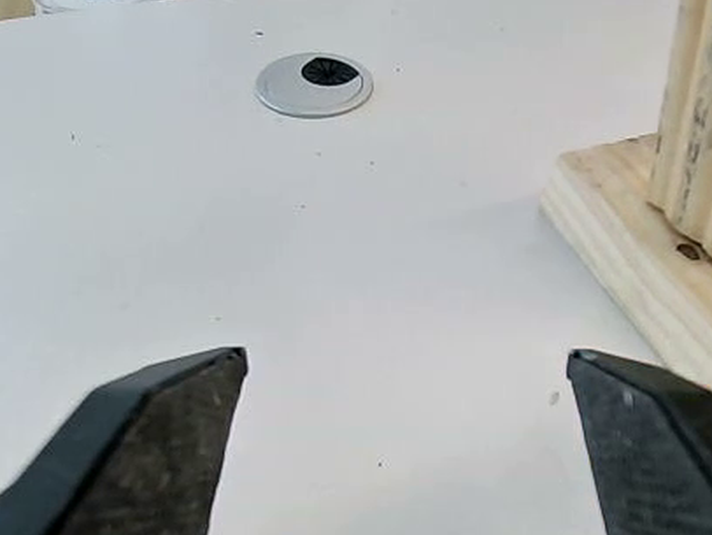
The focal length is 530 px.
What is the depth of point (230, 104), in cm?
26.1
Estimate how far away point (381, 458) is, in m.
0.15
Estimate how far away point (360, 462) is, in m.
0.15
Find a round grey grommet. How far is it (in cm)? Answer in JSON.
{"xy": [309, 83], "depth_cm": 27.3}
